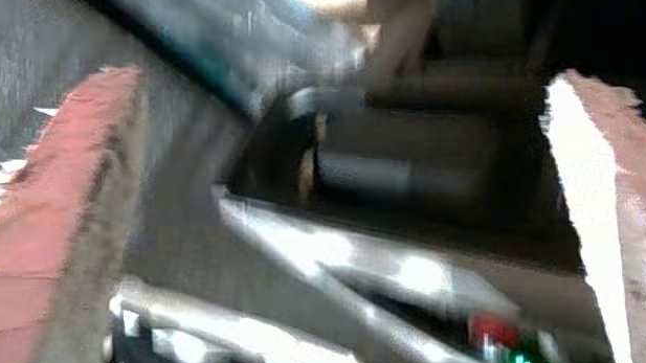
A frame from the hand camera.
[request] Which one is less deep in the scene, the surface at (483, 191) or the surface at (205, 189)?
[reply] the surface at (483, 191)
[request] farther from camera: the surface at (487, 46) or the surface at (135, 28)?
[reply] the surface at (135, 28)
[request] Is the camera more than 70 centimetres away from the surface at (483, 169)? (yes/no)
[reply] no
